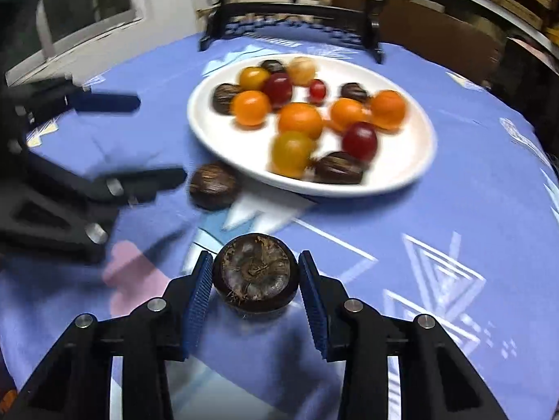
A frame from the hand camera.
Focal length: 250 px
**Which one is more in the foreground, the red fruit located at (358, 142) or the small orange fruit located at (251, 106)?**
The red fruit

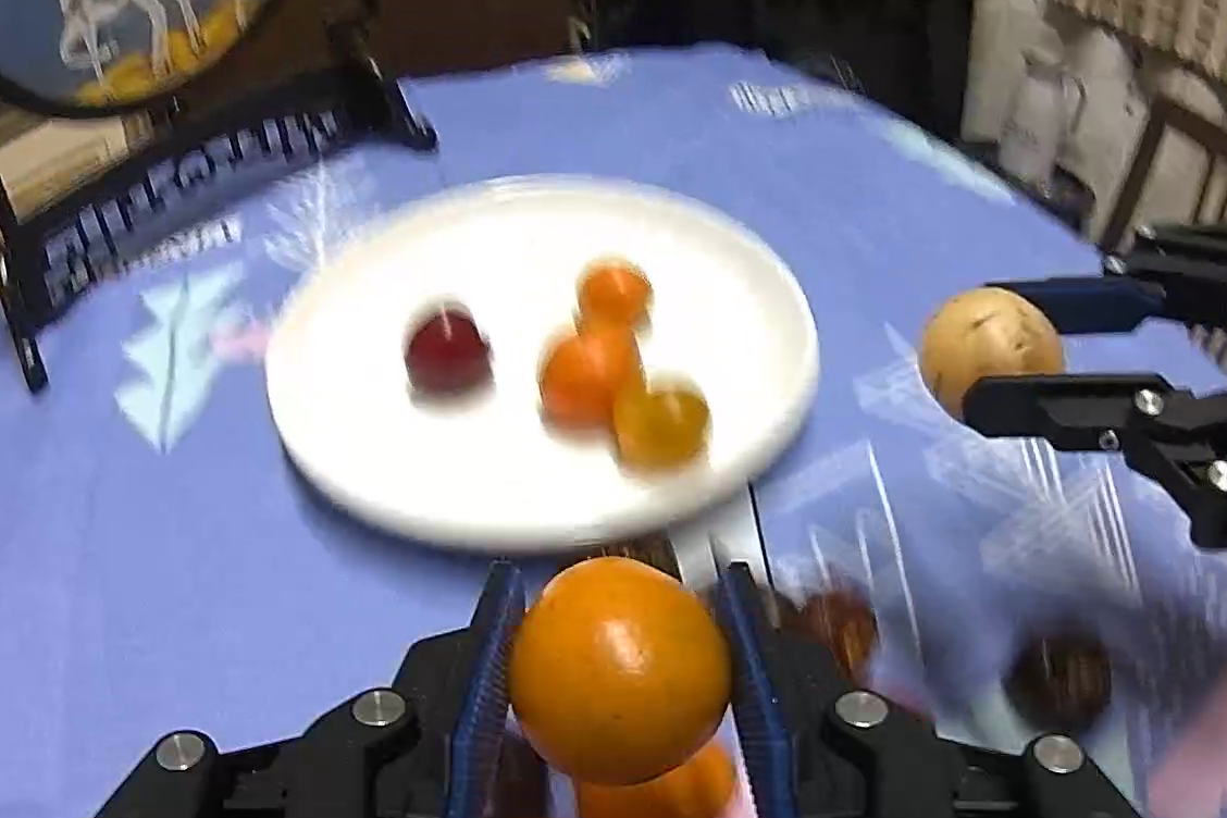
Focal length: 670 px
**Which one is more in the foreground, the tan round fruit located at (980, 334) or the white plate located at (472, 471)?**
The tan round fruit

